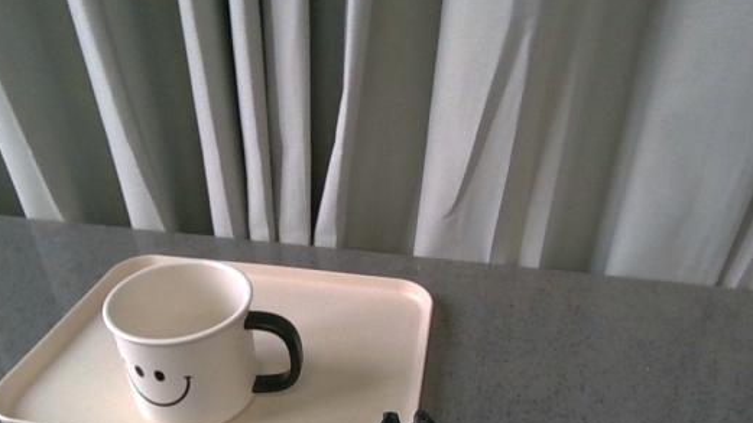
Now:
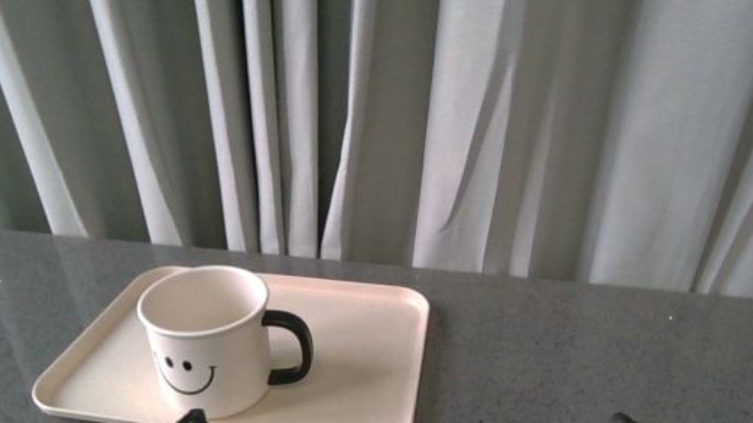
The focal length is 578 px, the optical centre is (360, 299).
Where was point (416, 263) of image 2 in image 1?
[418, 252]
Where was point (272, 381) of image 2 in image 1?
[257, 389]
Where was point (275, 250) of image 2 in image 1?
[265, 236]
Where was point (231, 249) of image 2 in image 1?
[218, 234]
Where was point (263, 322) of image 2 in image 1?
[246, 325]
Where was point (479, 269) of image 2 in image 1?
[486, 258]
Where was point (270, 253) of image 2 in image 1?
[260, 240]
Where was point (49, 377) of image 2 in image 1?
[9, 384]
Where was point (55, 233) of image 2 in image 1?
[28, 216]
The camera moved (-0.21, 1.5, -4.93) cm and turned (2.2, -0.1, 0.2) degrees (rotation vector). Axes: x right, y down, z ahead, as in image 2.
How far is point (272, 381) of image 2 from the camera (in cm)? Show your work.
Match in image 1: (257, 389)
Lens distortion: small
Corrected for the turn = (257, 389) rotated by (-2.2, 0.1, -0.2) degrees = (258, 412)
Shift in y = 412 - 381 = 31 px
Pixels from centre = 412 - 299 = 113 px
Depth = (focal length * move down - pixels from centre * move ahead) / shift = (578 * 1.5 - 113 * (-4.93)) / 31 = (867 - (-557.09)) / 31 = 1424.09 / 31 = 45.9 cm
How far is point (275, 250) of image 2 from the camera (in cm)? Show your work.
Match in image 1: (265, 236)
Lens distortion: small
Corrected for the turn = (265, 236) rotated by (-2.2, 0.1, -0.2) degrees = (266, 259)
Shift in x = 266 - 275 = -9 px, too small to triangulate
Depth ~ 67.3 cm
